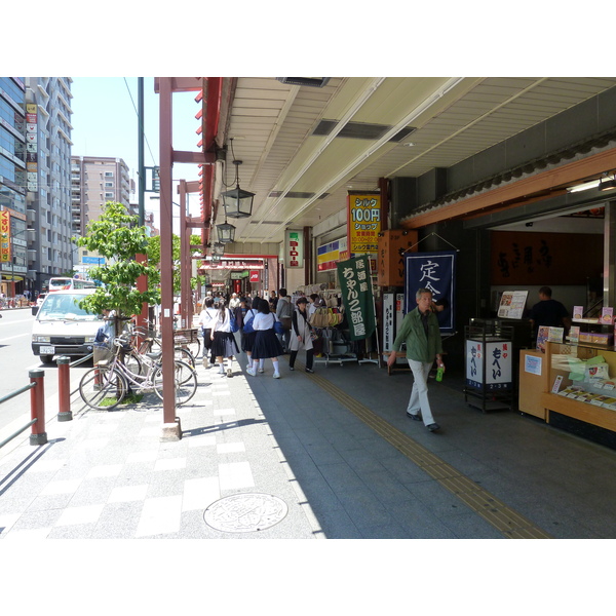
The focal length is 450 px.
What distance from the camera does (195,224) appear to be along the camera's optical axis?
1412 centimetres

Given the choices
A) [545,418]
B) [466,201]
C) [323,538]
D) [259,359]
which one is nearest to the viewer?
[323,538]

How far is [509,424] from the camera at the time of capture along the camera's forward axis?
20.4ft

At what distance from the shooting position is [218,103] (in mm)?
5414

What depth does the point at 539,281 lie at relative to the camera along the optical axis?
35.0 feet

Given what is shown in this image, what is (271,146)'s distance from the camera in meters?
7.81

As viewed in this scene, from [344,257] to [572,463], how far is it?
998 centimetres

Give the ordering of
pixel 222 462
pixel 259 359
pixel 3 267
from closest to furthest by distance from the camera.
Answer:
1. pixel 222 462
2. pixel 259 359
3. pixel 3 267

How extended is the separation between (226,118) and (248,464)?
4.13 metres

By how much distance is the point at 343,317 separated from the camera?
11305 millimetres

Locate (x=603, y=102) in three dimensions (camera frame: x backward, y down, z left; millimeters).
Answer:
(-5637, -2560, -3671)

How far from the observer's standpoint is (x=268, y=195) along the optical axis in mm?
11961

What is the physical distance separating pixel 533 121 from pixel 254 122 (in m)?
4.11

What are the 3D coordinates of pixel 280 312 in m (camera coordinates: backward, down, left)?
(-12.20, 0.12, 0.73)

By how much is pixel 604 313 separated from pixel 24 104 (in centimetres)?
6984

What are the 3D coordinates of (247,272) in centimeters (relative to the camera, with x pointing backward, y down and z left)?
(-3469, -271, 460)

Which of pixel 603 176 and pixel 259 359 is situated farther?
pixel 259 359

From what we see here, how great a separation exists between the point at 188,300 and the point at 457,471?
40.3ft

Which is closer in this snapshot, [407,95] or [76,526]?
[76,526]

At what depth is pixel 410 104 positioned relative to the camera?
5988 millimetres

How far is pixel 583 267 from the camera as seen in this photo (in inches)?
429

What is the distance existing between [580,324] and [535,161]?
3858mm

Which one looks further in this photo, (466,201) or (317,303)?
(317,303)
